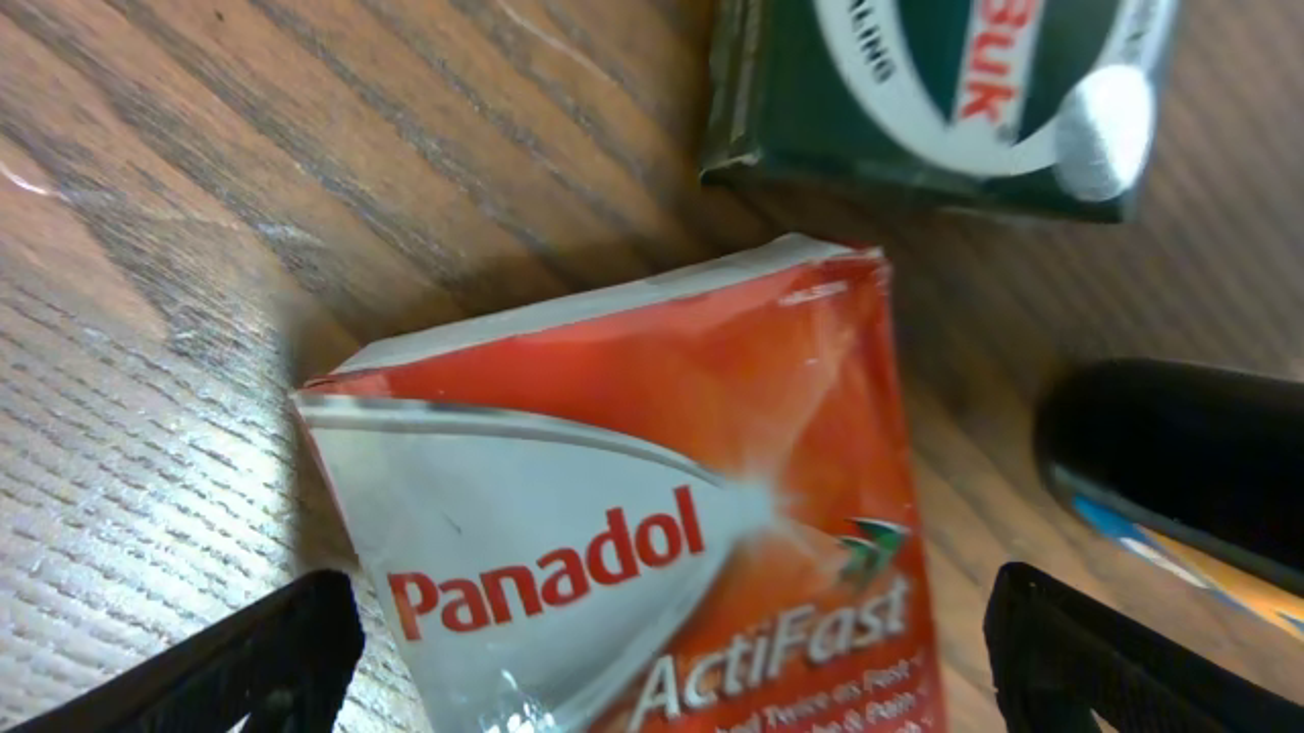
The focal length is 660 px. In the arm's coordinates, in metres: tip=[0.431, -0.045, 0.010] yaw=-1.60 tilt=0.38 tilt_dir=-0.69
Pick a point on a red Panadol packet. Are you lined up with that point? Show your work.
Red Panadol packet: pixel (614, 455)
Spot straight below the gripper: (651, 601)
Error right in the image ≈ -0.008 m
Error up in the image ≈ 0.026 m
Image right, in the arm's axes = (cos(yaw), sin(yaw)) = (cos(-1.60), sin(-1.60)) = (-0.029, -1.000)
Image up, in the arm's axes = (-sin(yaw), cos(yaw)) = (1.000, -0.029)
Move = error right · image right + error up · image up = -0.008 · (-0.029, -1.000) + 0.026 · (1.000, -0.029) = (0.026, 0.007) m
Target = tip + move = (0.431, -0.045) + (0.026, 0.007) = (0.457, -0.038) m
Length of the move = √(0.026² + 0.007²) = 0.027 m
Lined up (within 0.02 m)? 0.027 ≥ 0.02, so no
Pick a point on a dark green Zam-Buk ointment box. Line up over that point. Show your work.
Dark green Zam-Buk ointment box: pixel (952, 102)
Spot straight below the gripper: (651, 601)
Error right in the image ≈ 0.038 m
Error up in the image ≈ 0.069 m
Image right, in the arm's axes = (cos(yaw), sin(yaw)) = (cos(-1.60), sin(-1.60)) = (-0.029, -1.000)
Image up, in the arm's axes = (-sin(yaw), cos(yaw)) = (1.000, -0.029)
Move = error right · image right + error up · image up = 0.038 · (-0.029, -1.000) + 0.069 · (1.000, -0.029) = (0.068, -0.040) m
Target = tip + move = (0.431, -0.045) + (0.068, -0.040) = (0.499, -0.085) m
Length of the move = √(0.068² + (-0.040)²) = 0.079 m
Lined up before the move (within 0.02 m)? 0.079 ≥ 0.02, so no
